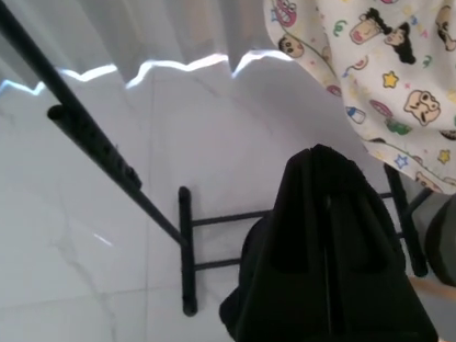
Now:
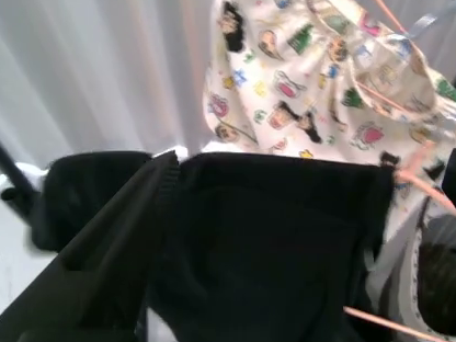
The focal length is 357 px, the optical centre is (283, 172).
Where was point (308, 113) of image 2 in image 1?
[404, 25]
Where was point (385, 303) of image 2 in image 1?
[435, 236]
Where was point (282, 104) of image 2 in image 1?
[370, 12]
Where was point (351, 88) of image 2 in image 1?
out of view
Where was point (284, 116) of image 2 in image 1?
[369, 28]
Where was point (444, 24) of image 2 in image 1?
out of view
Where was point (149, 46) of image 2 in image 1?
out of view
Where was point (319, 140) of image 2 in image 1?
[412, 61]
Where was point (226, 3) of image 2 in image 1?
out of view
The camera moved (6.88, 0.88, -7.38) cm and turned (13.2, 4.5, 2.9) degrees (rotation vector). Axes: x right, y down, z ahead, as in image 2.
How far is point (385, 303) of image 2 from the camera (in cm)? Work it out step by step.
Same point in image 1: (435, 236)
Lens distortion: small
With the camera's turn undone = (435, 236) rotated by (-13.2, -4.5, -2.9) degrees = (417, 315)
Parallax in x = 417 - 385 = 32 px
Pixels from centre = 417 - 283 = 134 px
Depth = (focal length * move right - pixels from centre * move ahead) / parallax = (357 * 6.88 - 134 * (-7.38)) / 32 = (2456.16 - (-988.92)) / 32 = 3445.08 / 32 = 107.7 cm
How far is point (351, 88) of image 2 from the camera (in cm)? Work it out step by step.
Same point in image 1: out of view, so can't triangulate
Depth ≈ 46.8 cm
